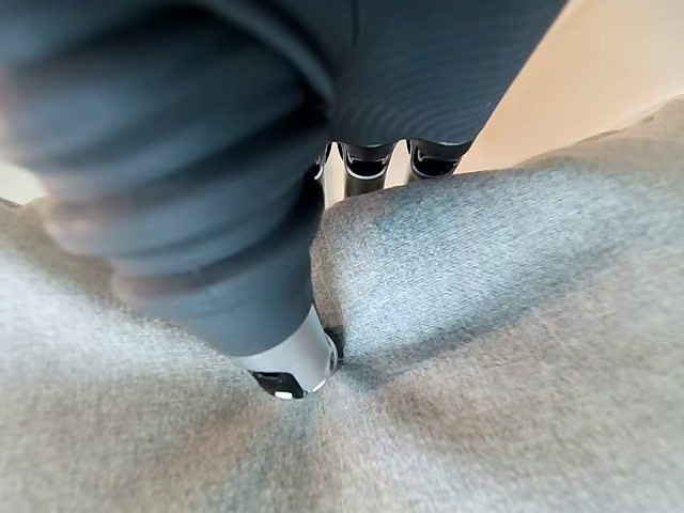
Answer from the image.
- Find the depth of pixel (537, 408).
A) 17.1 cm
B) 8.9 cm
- B
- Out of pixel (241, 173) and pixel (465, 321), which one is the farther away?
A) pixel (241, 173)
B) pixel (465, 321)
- B
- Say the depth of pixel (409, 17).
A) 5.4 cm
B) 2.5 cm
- A
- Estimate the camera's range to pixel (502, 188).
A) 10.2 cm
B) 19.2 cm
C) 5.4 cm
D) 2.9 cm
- A
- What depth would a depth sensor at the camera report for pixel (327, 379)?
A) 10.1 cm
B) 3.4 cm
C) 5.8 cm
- A
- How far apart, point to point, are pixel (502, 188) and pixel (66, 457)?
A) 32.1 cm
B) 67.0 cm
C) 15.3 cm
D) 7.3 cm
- C
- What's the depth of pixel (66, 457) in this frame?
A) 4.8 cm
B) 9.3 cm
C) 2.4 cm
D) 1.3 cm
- B
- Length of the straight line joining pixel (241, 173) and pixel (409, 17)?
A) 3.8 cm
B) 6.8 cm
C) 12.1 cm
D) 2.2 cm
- A
